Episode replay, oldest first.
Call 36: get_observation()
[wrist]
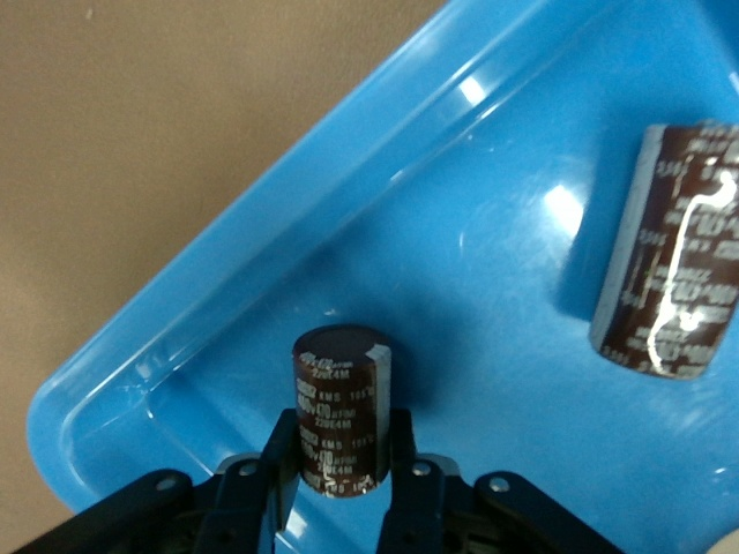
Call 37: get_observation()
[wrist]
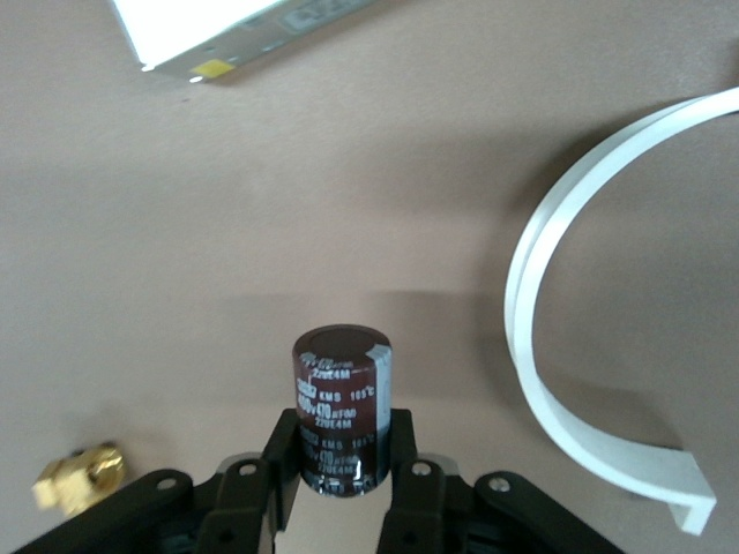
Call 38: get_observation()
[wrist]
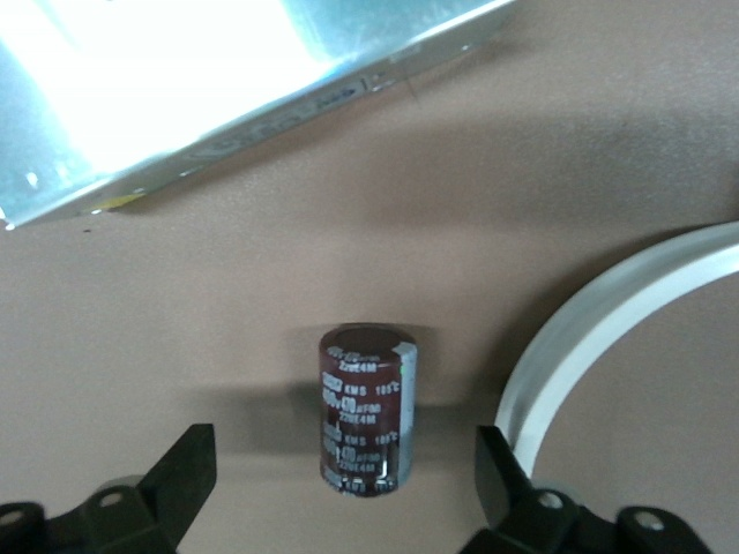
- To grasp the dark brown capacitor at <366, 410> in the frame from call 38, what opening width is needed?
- 2.7 cm
